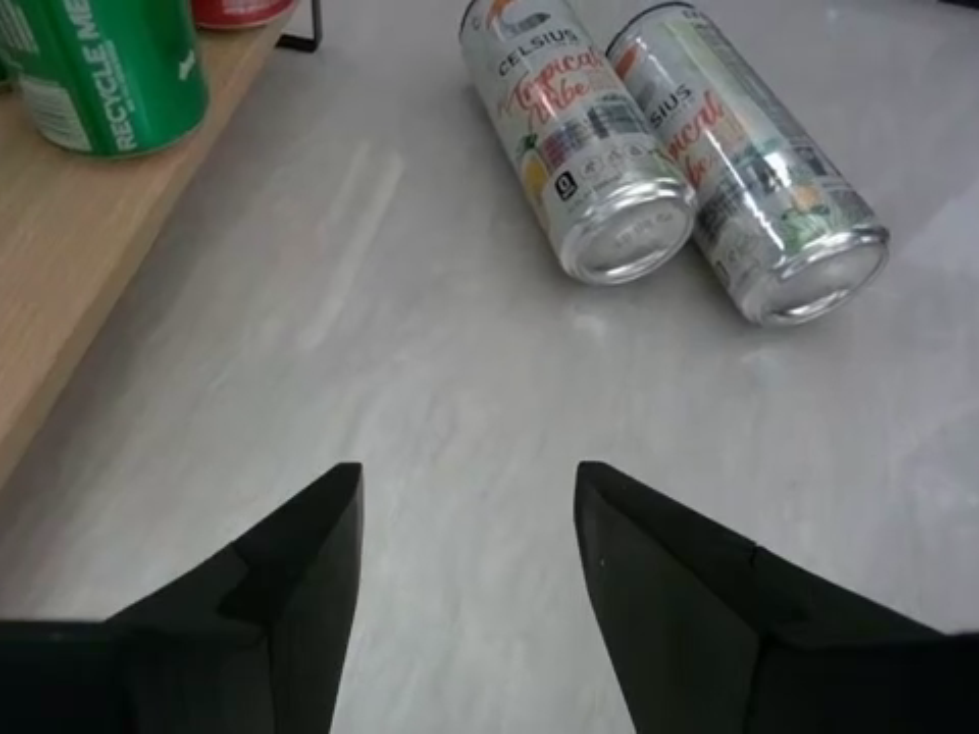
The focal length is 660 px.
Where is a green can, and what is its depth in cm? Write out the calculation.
Pixel: (102, 54)
Opposite edges: (15, 78), (202, 78)
Span in the image = 202 − 15 = 187 px
Actual span ≈ 6.0 cm
Distance from the camera = focal length × actual span ÷ span in the image = 660 × 6.0 ÷ 187 = 21.2 cm
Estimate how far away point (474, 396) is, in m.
0.26
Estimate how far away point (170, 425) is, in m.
0.24
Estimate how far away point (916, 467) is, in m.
0.26
